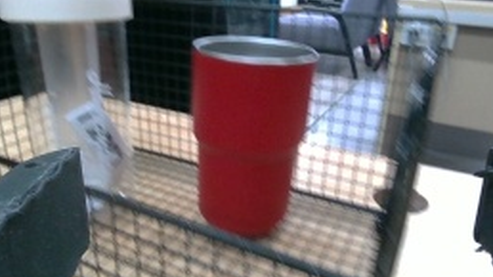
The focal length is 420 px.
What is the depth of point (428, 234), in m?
0.333
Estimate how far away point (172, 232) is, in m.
0.325
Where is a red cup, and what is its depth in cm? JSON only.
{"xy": [251, 138], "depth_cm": 26.7}
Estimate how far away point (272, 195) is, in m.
0.298
